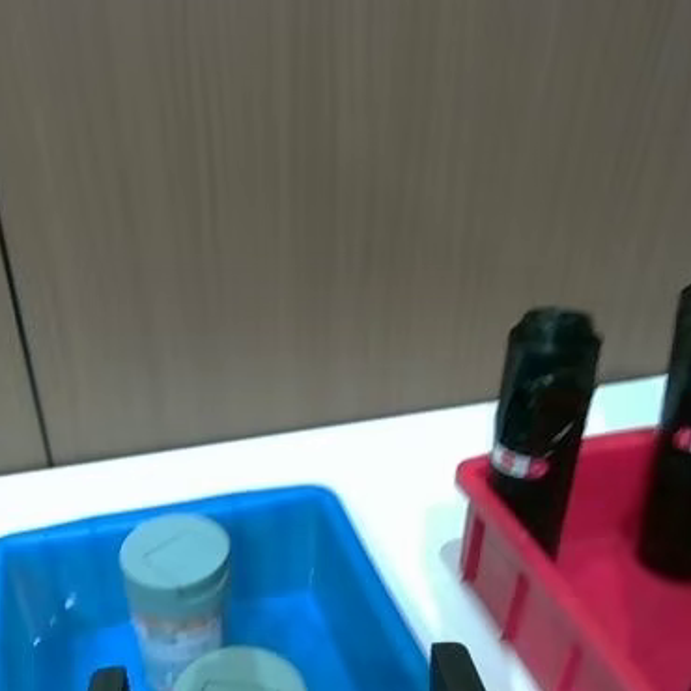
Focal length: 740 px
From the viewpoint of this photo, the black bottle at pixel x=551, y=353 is 13.0 in away.
